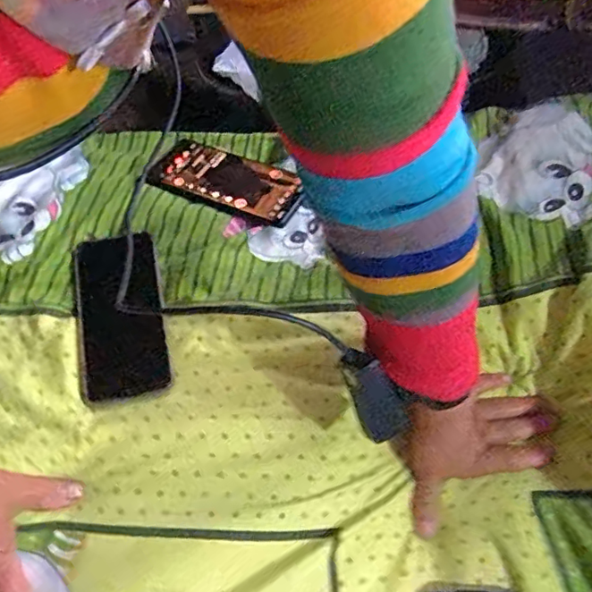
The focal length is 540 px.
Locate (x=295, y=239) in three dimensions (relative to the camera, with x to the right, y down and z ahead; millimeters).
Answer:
(0, -56, 534)

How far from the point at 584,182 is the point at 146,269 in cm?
41.7

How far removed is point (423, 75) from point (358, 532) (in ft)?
1.11

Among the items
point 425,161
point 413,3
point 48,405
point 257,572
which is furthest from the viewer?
point 48,405

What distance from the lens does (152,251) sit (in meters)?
0.51

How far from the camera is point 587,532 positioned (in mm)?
426

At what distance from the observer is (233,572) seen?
1.318 feet

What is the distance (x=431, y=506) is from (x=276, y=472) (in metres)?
0.14

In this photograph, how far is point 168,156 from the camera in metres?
0.58

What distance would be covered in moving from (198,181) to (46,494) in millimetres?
318

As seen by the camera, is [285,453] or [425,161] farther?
[285,453]

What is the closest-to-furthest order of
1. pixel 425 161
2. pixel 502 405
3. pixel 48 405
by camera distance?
pixel 425 161 < pixel 48 405 < pixel 502 405

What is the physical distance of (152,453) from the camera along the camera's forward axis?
1.418ft

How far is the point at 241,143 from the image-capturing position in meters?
0.60

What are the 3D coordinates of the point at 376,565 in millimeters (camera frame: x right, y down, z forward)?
(62, 209, 420)

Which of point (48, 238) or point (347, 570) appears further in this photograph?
point (48, 238)

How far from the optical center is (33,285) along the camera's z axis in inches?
19.50

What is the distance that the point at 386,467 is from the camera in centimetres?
45.4

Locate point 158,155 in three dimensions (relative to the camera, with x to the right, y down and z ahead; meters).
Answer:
(-0.149, -0.153, 0.587)

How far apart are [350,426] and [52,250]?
0.32m

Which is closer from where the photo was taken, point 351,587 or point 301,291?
point 351,587

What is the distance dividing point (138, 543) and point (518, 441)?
33.2 cm

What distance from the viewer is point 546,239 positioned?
503 mm
